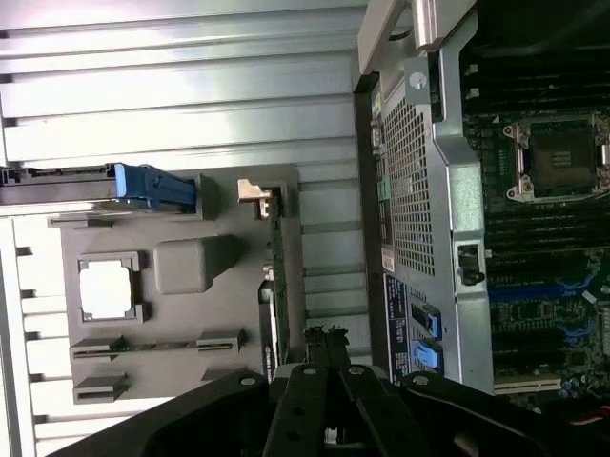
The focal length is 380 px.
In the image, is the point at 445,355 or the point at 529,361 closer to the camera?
the point at 445,355

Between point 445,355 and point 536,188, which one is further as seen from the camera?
point 536,188

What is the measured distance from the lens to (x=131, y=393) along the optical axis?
341 millimetres

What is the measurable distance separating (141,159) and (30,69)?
0.432 feet

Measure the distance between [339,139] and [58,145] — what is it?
260 millimetres

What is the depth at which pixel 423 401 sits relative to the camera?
96 mm

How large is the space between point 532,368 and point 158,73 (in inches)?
17.04

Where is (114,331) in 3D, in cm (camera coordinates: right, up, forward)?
(-17.1, -9.0, 33.7)

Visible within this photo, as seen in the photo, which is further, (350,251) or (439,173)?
(350,251)

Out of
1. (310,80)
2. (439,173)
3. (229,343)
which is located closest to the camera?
(439,173)

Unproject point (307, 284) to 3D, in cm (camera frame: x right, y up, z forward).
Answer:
(0.3, -4.8, 35.0)

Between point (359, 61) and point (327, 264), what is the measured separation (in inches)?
6.84

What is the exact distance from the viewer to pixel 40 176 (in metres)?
0.189

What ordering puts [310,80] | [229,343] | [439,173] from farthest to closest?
[310,80], [229,343], [439,173]

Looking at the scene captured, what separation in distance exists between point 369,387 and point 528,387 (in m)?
0.302

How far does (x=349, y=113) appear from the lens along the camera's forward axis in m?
0.342

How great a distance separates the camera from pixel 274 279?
0.265 meters

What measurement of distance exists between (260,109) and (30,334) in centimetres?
30.5

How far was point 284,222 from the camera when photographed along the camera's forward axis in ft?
1.122

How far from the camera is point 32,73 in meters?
0.342

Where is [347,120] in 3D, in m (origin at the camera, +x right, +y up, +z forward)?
(0.040, 0.103, 0.342)

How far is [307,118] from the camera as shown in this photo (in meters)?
0.343

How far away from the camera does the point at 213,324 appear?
1.122ft
